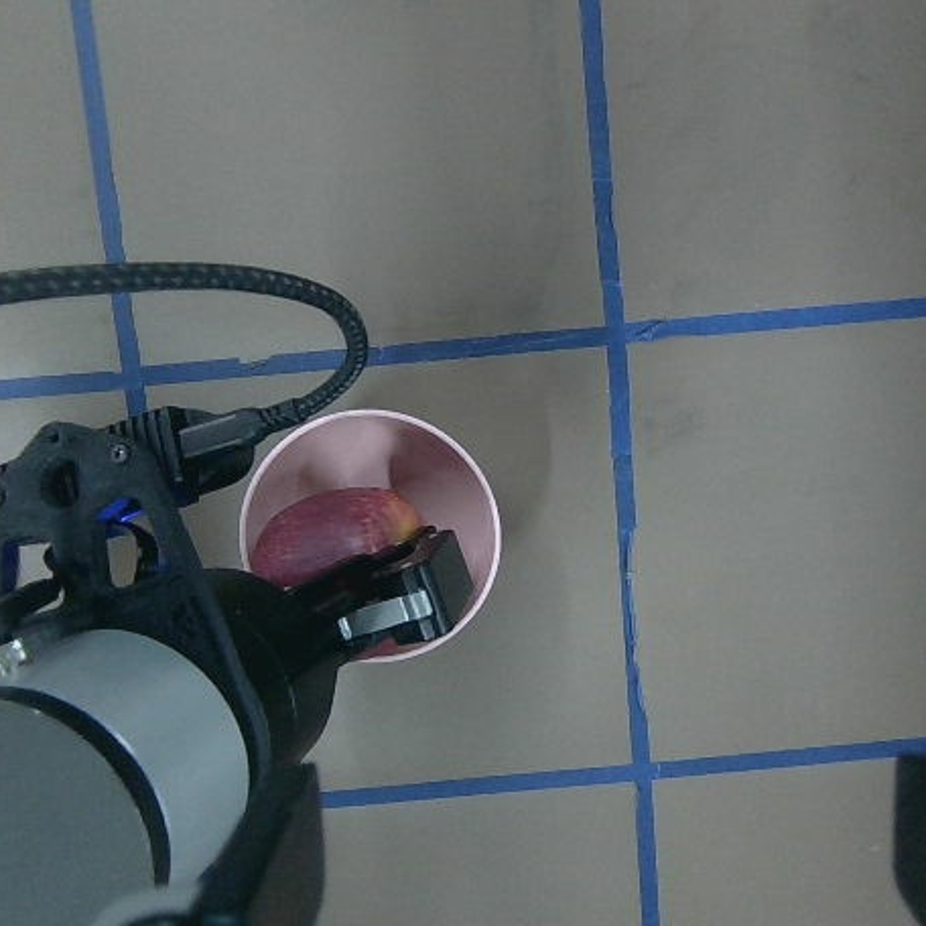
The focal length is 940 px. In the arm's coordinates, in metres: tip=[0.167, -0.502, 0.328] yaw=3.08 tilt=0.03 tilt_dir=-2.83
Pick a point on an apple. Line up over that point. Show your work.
Apple: pixel (327, 528)
Where the gripper would land: (543, 495)
Error right in the image: about -0.095 m
Error up in the image: about 0.000 m
Image right, in the arm's axes = (cos(yaw), sin(yaw)) = (cos(3.08), sin(3.08)) = (-0.998, 0.062)
Image up, in the arm's axes = (-sin(yaw), cos(yaw)) = (-0.062, -0.998)
Move = error right * image right + error up * image up = -0.095 * (-0.998, 0.062) + 0.000 * (-0.062, -0.998) = (0.095, -0.006) m
Goal = tip + move = (0.167, -0.502) + (0.095, -0.006) = (0.262, -0.508) m
Distance to move = sqrt(0.095^2 + (-0.006)^2) = 0.095 m
Lined up already (within 0.02 m)? 0.095 >= 0.02, so no
